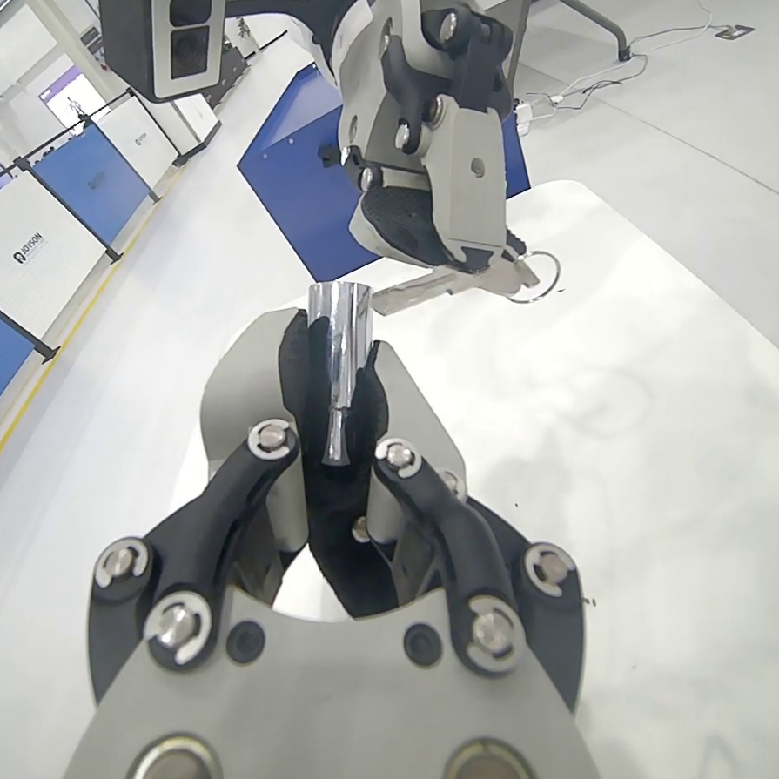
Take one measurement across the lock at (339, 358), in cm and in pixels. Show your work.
Physical size ~ 5.0 cm
Edge pixels: (339, 282), (339, 465)
Size in the image = 465 - 282 = 183 px
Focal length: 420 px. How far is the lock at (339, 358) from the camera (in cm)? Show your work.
Distance from the camera = focal length * physical size / size in the image = 420 * 5.0 / 183 = 11.5 cm
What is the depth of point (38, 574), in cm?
156.3
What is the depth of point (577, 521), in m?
0.298
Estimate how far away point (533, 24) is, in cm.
292.4
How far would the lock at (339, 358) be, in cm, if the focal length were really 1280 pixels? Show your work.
Distance from the camera = focal length * physical size / size in the image = 1280 * 5.0 / 183 = 35.0 cm
